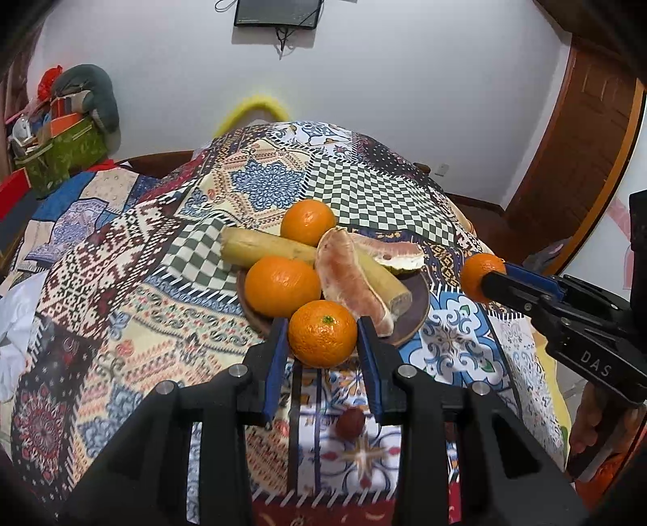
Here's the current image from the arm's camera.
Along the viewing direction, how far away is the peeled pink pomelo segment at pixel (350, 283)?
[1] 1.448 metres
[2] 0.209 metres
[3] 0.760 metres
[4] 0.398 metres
2

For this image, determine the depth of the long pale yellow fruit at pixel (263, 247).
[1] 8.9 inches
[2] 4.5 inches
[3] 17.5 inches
1

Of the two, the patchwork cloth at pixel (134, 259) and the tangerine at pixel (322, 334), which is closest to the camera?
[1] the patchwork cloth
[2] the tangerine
2

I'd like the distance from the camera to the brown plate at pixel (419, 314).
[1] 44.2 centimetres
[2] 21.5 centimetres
2

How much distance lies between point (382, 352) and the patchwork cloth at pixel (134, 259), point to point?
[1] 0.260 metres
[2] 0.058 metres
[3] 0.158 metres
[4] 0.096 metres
1

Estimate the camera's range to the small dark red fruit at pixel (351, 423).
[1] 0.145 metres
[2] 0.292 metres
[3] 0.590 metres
1

